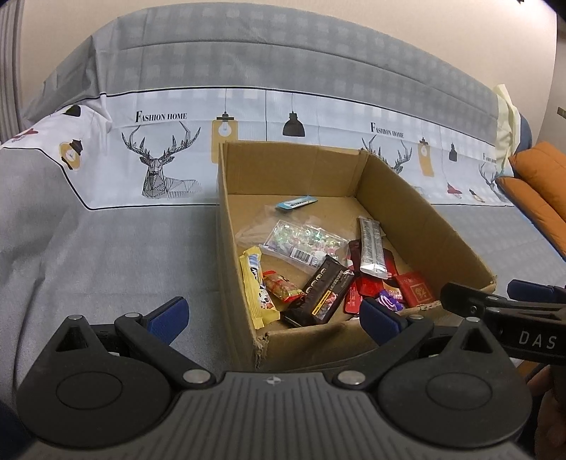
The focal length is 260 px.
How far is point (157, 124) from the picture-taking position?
0.53 metres

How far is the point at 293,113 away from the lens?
0.61 metres

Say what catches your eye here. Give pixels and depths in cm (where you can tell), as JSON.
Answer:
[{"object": "blue strip packet", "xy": [296, 202], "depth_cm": 45.0}, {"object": "yellow snack bar", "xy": [256, 287], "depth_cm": 26.8}, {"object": "red packets", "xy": [368, 285], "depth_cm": 32.1}, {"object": "small red-and-clear sweet packet", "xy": [283, 287]}, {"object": "orange cushion", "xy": [541, 177]}, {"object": "grey sheet", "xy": [106, 248], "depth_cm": 35.5}]

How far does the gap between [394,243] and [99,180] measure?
592 mm

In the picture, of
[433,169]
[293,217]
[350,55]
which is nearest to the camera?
[293,217]

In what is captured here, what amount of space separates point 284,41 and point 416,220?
1.770 ft

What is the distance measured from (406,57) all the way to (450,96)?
9.56 inches

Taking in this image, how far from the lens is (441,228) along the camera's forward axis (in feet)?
1.02

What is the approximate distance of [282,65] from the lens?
0.56 m

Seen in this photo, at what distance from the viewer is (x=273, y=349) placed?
15.5 centimetres

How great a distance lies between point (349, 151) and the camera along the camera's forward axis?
458 millimetres

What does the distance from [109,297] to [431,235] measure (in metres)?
0.45

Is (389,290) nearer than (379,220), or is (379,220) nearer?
(389,290)

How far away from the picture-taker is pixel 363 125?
661mm

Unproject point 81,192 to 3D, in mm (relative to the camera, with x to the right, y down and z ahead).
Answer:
(-369, -84, 395)

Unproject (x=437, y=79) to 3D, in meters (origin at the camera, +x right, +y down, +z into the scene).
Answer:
(0.556, -0.543, 0.661)

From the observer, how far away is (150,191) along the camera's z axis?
1.602 ft
